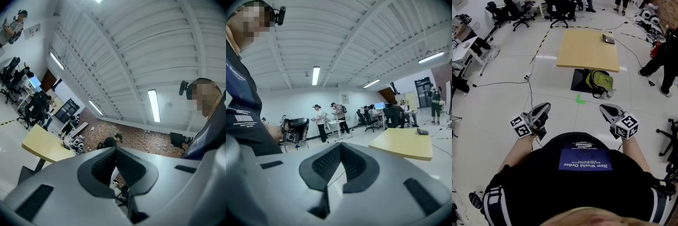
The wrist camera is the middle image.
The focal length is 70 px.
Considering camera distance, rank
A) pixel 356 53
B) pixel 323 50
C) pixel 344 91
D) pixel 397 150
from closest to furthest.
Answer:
pixel 397 150
pixel 323 50
pixel 356 53
pixel 344 91

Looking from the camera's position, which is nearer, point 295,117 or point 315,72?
point 315,72

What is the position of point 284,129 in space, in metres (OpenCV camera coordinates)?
(-0.233, 0.074, 0.241)

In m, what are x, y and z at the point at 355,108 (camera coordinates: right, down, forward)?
(1.090, -0.297, 4.214)

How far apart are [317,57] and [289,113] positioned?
268.2 centimetres

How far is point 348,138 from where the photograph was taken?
2.59m

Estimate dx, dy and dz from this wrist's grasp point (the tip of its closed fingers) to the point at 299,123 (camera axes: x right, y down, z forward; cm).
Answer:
(-15.3, -1.1, 13.9)

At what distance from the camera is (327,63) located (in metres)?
2.04

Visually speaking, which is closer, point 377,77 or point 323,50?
point 323,50

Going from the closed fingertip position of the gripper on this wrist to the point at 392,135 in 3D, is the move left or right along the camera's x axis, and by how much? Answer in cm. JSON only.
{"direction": "right", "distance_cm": 66.8}

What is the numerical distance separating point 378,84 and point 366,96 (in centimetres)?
126.3

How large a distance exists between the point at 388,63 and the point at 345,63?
193.7 centimetres

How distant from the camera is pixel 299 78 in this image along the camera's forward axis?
2565mm

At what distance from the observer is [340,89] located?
3844 millimetres

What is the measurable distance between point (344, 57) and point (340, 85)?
2.08 metres

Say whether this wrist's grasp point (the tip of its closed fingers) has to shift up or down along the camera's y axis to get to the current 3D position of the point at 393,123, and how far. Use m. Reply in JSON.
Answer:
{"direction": "down", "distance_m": 0.303}

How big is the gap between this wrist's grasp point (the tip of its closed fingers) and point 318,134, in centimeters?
342.9

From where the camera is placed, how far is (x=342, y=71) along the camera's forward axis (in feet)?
8.91

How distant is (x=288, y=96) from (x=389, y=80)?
579.7 centimetres

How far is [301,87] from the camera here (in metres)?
3.12

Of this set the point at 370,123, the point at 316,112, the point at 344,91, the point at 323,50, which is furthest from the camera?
the point at 344,91

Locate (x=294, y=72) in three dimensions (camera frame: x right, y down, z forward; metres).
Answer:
(-1.705, -1.538, 2.032)

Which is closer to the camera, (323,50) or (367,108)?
(323,50)

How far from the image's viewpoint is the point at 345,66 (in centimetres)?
232.4

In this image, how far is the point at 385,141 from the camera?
1.935ft

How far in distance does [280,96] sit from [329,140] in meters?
3.21

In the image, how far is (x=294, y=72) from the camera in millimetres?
2035
